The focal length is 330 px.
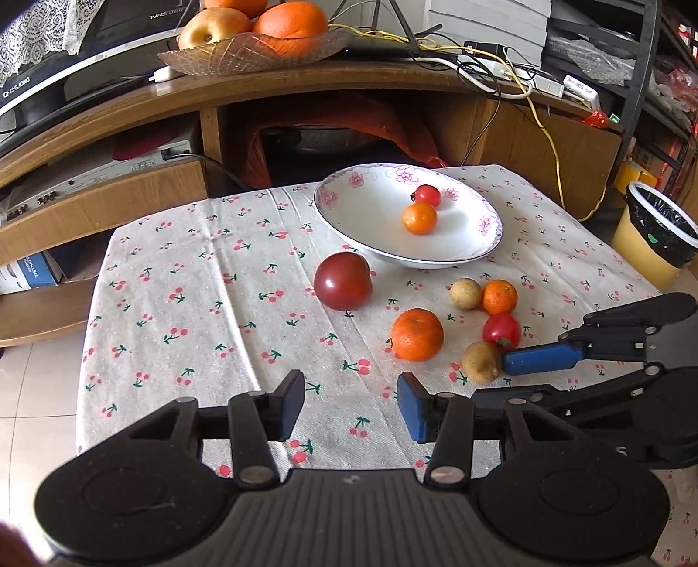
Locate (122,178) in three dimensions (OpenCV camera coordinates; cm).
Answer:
(-25.1, -13.7, 27.3)

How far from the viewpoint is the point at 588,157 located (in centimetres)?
49.8

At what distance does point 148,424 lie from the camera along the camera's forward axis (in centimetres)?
7.1

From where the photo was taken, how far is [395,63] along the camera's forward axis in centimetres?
35.9

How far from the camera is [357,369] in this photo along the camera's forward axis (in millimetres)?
205

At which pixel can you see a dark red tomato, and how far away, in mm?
[343,280], 216 mm

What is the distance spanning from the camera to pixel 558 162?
47.7 centimetres

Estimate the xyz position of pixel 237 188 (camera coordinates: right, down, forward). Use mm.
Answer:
(-143, -145, 377)

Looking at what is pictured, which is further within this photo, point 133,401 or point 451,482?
point 133,401

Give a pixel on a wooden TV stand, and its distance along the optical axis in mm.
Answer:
(131,109), 226 mm

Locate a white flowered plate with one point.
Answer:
(476, 251)

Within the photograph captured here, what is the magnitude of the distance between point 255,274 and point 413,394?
18.5 cm

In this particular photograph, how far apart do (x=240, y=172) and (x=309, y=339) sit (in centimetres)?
28.3

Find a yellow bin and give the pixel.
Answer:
(655, 238)

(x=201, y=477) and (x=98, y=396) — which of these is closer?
(x=201, y=477)

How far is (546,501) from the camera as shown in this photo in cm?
4.6

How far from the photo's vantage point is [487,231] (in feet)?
0.951

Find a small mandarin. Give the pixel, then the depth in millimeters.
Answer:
(500,297), 234 millimeters

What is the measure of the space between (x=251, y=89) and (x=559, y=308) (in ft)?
1.230

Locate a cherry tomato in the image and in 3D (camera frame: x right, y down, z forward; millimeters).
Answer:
(428,195), at (83, -113, 323)

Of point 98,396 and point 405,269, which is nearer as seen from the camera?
point 98,396

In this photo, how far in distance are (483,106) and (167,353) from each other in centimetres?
53.5

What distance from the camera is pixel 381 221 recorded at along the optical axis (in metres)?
0.314
